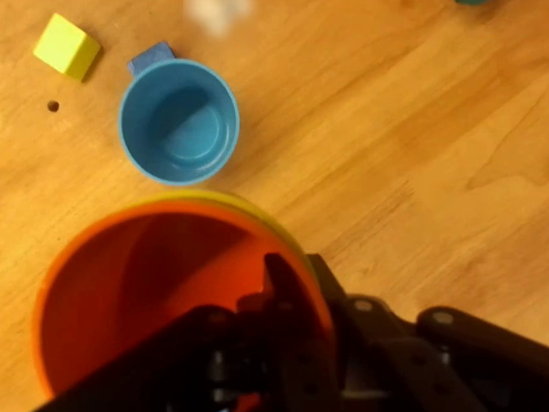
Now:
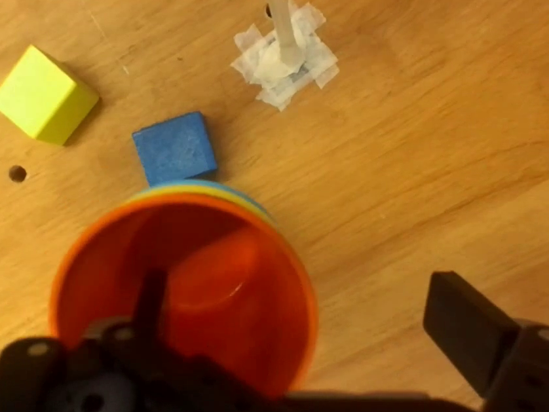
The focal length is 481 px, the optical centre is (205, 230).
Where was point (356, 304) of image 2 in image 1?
[290, 163]
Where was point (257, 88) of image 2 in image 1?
[203, 24]
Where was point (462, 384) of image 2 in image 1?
[370, 208]
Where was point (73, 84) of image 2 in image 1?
[84, 34]
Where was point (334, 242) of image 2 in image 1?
[269, 122]
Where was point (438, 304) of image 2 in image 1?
on the gripper
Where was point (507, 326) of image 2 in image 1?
on the gripper
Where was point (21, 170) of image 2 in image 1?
[56, 103]
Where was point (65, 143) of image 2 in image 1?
[82, 80]
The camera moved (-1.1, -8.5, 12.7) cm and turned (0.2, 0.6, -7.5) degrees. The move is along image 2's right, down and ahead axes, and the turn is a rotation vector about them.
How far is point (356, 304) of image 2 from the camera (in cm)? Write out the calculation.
In image 1: (290, 163)
Lens distortion: small
With the camera's turn undone = (290, 163) rotated by (-0.2, -0.6, 7.5) degrees = (293, 176)
Disparity in y = 176 - 304 = -128 px
Pixels from centre = 176 - 230 = -54 px
Depth = (focal length × move down - pixels from centre × move ahead) / disparity = (481 × (-8.5) - (-54) × 12.7) / (-128) = (-4088.5 - (-685.8)) / (-128) = -3402.7 / (-128) = 26.6 cm
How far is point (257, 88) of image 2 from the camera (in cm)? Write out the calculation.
In image 1: (203, 24)
Lens distortion: small
With the camera's turn undone = (203, 24) rotated by (-0.2, -0.6, 7.5) degrees = (225, 27)
Disparity in y = 27 - 88 = -61 px
Pixels from centre = 27 - 230 = -203 px
Depth = (focal length × move down - pixels from centre × move ahead) / disparity = (481 × (-8.5) - (-203) × 12.7) / (-61) = (-4088.5 - (-2578.1)) / (-61) = -1510.4 / (-61) = 24.8 cm
